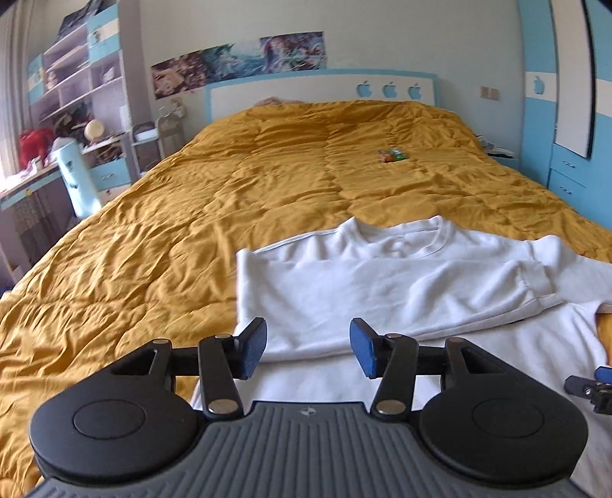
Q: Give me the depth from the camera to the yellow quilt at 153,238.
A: 0.505m
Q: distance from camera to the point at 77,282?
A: 0.396m
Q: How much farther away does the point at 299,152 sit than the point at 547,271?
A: 0.867m
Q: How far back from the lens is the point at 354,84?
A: 1.566m
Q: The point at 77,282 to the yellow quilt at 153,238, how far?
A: 0.181m
